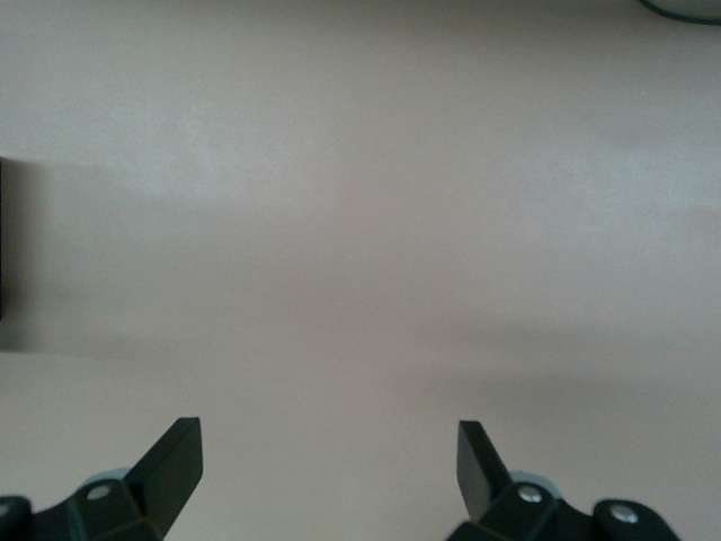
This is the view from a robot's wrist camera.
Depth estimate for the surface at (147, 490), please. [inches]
Approx. 4.5 inches

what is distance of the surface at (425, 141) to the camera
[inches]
Approx. 21.5 inches

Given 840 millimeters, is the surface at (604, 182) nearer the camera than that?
Yes

